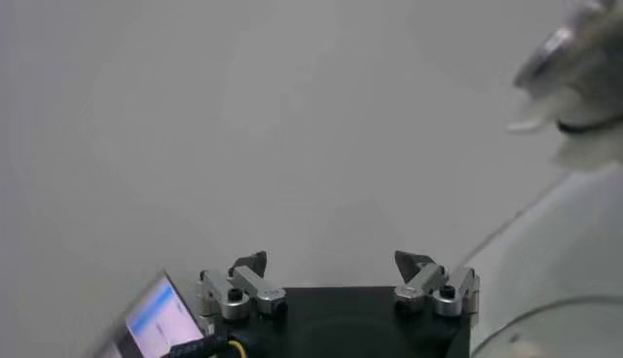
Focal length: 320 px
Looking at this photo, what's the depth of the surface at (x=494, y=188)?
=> Roughly 62.1 cm.
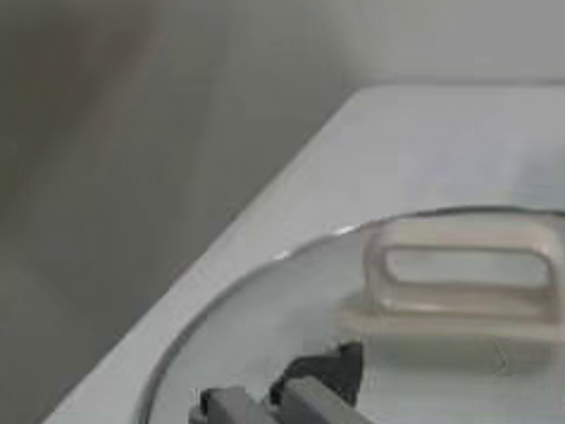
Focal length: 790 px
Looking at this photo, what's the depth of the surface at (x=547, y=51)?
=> Roughly 64.9 cm.
